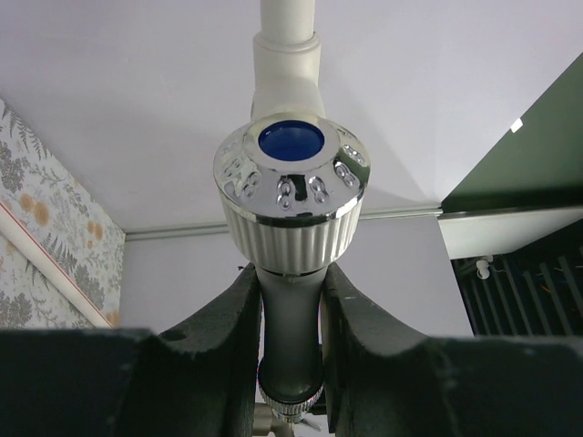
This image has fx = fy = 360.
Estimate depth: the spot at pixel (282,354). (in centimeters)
Roughly 12.2 cm
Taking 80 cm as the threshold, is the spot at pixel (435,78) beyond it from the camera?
No
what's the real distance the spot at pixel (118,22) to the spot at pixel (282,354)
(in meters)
Roughly 0.491 m
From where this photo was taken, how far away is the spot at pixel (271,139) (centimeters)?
Roughly 9.2 cm
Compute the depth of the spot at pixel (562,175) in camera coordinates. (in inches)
Roughly 56.1 in
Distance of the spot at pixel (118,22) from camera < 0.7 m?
Yes
